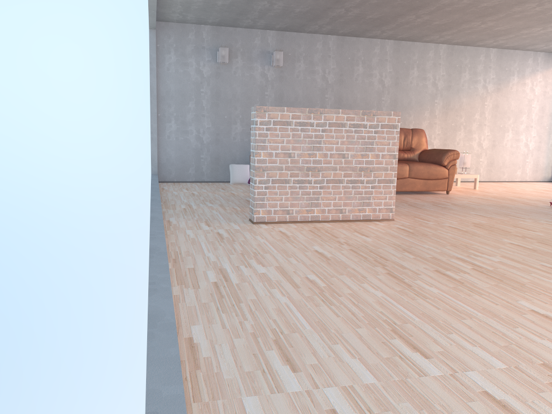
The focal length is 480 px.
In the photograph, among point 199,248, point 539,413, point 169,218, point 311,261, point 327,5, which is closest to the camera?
point 539,413

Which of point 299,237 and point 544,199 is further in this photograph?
point 544,199

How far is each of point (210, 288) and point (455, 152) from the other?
17.8 ft

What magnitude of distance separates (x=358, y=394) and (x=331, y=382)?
4.2 inches

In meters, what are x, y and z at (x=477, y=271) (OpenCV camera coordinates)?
(1.26, 0.40, 2.99)

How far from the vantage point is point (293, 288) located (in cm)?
258

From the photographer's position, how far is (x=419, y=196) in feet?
22.0

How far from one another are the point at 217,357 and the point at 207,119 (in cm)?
631

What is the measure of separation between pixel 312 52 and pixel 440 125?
2.76m

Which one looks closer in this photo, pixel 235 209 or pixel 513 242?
pixel 513 242

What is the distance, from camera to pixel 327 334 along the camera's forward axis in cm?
199

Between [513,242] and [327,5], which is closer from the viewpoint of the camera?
[513,242]

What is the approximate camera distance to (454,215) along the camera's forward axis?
5.11m

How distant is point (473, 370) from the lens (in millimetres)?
1715

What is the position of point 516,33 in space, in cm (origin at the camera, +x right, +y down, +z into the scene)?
(377, -272, 749)

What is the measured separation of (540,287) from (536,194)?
5303 millimetres

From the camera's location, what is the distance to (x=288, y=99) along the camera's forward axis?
7978 millimetres

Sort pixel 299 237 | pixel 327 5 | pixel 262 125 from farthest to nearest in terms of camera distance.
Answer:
pixel 327 5, pixel 262 125, pixel 299 237

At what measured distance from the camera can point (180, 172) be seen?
7722mm

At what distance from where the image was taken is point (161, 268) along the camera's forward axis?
2395mm

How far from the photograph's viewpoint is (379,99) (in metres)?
8.38

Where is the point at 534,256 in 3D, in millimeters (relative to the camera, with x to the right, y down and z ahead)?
(1840, 355, 3403)

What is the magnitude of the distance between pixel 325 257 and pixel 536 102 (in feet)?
26.0
